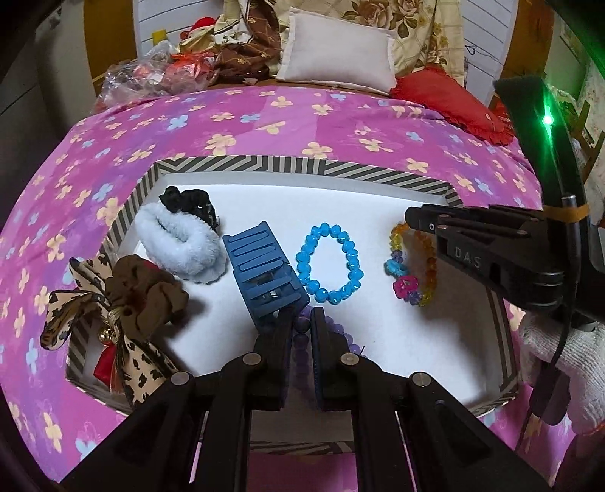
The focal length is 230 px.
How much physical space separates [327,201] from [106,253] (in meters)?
0.21

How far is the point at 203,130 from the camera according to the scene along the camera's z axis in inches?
12.39

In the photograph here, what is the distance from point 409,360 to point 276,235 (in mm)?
148

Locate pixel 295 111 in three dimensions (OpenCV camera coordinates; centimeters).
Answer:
(-1.3, -25.1, 35.4)

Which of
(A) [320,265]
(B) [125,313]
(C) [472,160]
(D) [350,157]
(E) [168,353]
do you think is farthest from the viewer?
(C) [472,160]

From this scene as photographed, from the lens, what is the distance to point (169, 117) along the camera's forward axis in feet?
1.17

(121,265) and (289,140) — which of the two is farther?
(289,140)

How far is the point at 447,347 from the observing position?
0.15 metres

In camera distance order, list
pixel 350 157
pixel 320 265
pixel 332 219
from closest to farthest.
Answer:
pixel 320 265
pixel 332 219
pixel 350 157

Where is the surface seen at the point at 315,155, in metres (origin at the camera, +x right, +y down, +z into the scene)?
(0.016, -0.127, 0.281)

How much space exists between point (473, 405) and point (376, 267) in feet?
0.51

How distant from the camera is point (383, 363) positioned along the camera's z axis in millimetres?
145

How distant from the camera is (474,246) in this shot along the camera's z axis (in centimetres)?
8.5

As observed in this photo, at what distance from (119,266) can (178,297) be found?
0.05 m

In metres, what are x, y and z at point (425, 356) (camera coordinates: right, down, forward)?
(0.093, 0.078, 0.148)

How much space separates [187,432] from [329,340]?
63 mm

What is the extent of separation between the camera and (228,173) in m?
0.22

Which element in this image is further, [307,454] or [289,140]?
[289,140]

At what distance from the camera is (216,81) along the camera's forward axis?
1.886ft

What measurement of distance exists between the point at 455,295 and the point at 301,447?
17.8cm

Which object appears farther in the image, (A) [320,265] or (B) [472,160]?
(B) [472,160]

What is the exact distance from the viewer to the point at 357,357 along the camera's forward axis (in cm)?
7.5

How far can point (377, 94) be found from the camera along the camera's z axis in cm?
60.7
